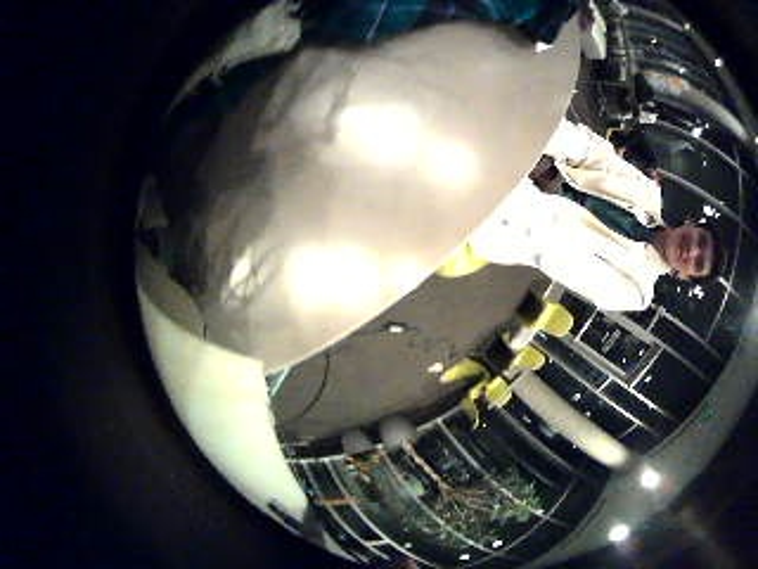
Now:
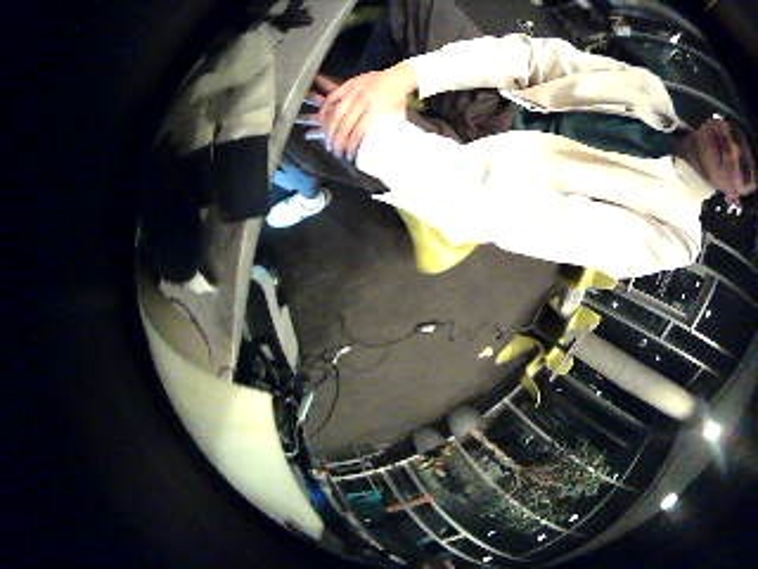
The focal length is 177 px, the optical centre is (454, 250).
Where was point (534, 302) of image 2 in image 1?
[488, 331]
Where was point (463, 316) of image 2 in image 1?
[427, 327]
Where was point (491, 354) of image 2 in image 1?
[439, 370]
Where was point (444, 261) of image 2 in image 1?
[457, 270]
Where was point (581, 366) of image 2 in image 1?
[517, 401]
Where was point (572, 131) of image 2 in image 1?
[590, 208]
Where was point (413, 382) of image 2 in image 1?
[361, 381]
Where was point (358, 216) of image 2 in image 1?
hidden
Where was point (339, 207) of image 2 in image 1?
hidden
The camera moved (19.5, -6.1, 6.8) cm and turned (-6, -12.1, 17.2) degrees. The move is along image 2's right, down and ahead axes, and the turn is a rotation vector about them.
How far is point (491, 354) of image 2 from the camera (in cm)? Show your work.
Match in image 1: (439, 370)
Lens distortion: too large to triangulate
Depth by eye ≈ 196.7 cm
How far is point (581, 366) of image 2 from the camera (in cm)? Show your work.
Match in image 1: (517, 401)
Lens distortion: too large to triangulate
Depth by eye ≈ 293.4 cm
